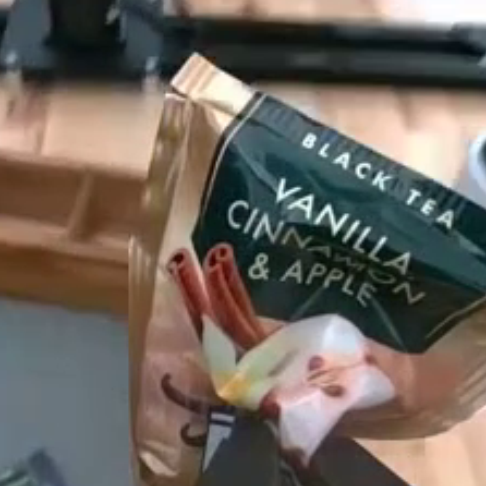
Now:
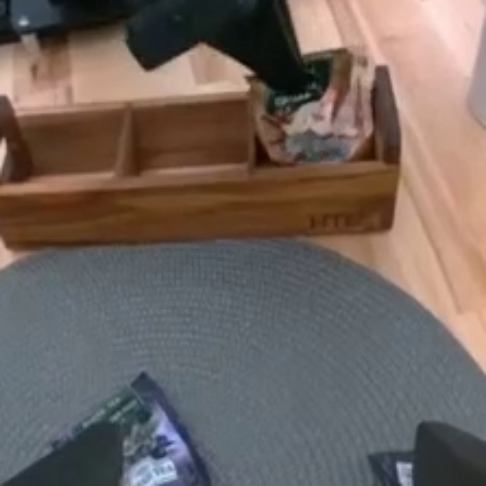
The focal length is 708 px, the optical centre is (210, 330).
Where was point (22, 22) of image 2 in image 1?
[10, 58]
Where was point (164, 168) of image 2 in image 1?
[115, 239]
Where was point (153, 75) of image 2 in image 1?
[126, 143]
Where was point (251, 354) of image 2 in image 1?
hidden
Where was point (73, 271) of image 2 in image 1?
out of view
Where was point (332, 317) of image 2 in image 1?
hidden
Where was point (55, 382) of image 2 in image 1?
out of view
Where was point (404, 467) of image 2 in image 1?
out of view
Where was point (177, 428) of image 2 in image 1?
out of view
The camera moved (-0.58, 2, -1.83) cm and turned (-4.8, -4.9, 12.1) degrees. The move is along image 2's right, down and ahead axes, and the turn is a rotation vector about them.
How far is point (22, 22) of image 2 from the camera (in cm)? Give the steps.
In image 1: (10, 58)
Lens distortion: small
Corrected for the turn = (10, 58) rotated by (4.8, 4.9, -12.1) degrees = (9, 38)
Shift in y = 38 - 22 = 16 px
Pixels from centre = 38 - 330 = -292 px
Depth = (focal length * move down - pixels from centre * move ahead) / shift = (708 * 2 - (-292) * (-1.83)) / 16 = (1416 - 534.36) / 16 = 881.64 / 16 = 55.1 cm
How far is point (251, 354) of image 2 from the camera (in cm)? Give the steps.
In image 1: hidden, so can't triangulate
Estimated depth: about 39.1 cm
